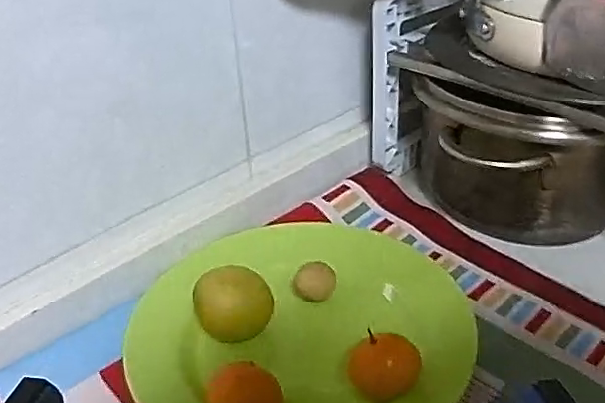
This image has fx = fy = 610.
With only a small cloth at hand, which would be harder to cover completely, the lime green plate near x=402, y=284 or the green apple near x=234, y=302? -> the lime green plate
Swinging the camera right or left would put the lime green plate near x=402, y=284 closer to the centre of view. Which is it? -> right
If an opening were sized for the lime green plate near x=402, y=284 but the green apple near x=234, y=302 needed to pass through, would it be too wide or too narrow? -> too wide
